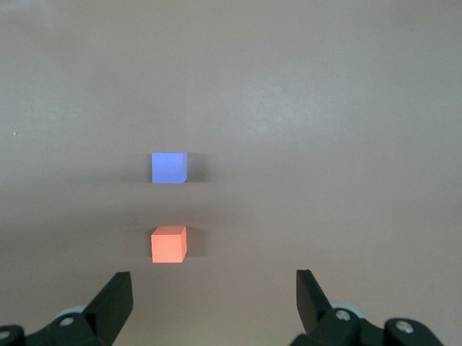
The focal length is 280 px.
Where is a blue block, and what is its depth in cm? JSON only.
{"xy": [169, 165], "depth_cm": 55.0}
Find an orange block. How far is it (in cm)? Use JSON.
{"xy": [167, 238], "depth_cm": 57.3}
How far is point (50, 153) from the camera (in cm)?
60.5
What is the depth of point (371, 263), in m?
0.644
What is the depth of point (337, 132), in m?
0.602
